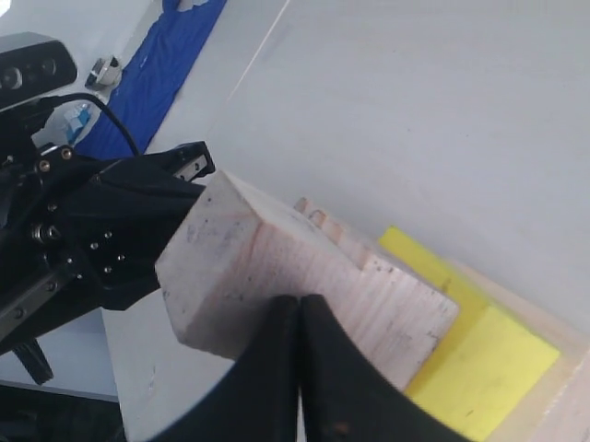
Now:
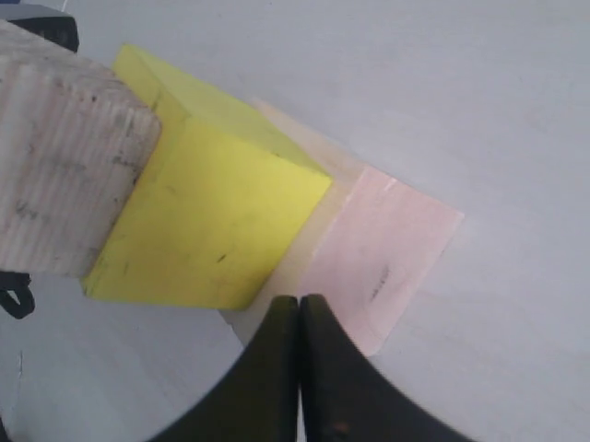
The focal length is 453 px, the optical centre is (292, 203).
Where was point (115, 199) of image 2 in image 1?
[418, 360]
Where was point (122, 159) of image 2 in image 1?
[432, 333]
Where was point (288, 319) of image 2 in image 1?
on the gripper
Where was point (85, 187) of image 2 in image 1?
[406, 351]
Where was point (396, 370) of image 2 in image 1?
out of view
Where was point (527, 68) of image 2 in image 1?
out of view
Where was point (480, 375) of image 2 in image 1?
out of view
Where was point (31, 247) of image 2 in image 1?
hidden
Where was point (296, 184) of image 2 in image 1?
[537, 357]
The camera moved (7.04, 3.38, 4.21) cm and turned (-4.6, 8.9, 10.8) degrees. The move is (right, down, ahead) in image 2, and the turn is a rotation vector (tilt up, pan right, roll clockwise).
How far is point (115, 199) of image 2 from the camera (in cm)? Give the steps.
Match in image 1: (418, 360)
Lens distortion: small
With the camera's turn undone = (418, 360) rotated by (4.6, -8.9, -10.8) degrees = (365, 298)
Disparity in x = 365 − 115 = 250 px
Pixels from centre = 365 − 292 = 73 px
Depth = (focal length × move right − pixels from centre × move ahead) ÷ disparity = (453 × 7.04 − 73 × 4.21) ÷ 250 = (3189.12 − 307.33) ÷ 250 = 2881.79 ÷ 250 = 11.5 cm
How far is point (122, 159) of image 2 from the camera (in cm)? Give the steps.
Match in image 1: (432, 333)
Lens distortion: small
With the camera's turn undone = (432, 333) rotated by (4.6, -8.9, -10.8) degrees = (374, 270)
Disparity in x = 374 − 122 = 252 px
Pixels from centre = 374 − 292 = 82 px
Depth = (focal length × move right − pixels from centre × move ahead) ÷ disparity = (453 × 7.04 − 82 × 4.21) ÷ 252 = (3189.12 − 345.22) ÷ 252 = 2843.9 ÷ 252 = 11.3 cm
